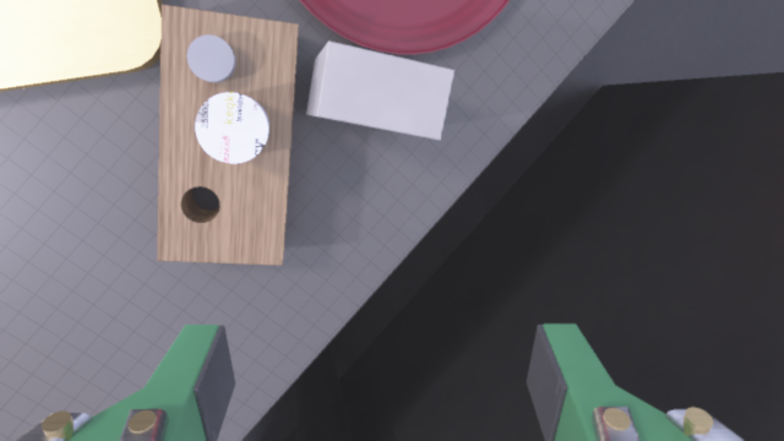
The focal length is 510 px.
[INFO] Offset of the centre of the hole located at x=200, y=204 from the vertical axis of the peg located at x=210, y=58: 10.9 cm
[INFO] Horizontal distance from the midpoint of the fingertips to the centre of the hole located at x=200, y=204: 8.5 cm
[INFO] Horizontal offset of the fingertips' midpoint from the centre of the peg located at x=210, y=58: 11.4 cm
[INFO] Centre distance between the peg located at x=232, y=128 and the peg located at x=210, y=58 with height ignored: 5.0 cm
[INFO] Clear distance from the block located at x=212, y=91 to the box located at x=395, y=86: 1.3 cm
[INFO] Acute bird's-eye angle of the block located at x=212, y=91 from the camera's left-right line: 84 deg
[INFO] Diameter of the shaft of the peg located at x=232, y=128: 4.6 cm
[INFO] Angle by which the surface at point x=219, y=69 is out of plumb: 89 deg
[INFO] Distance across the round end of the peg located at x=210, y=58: 3.1 cm
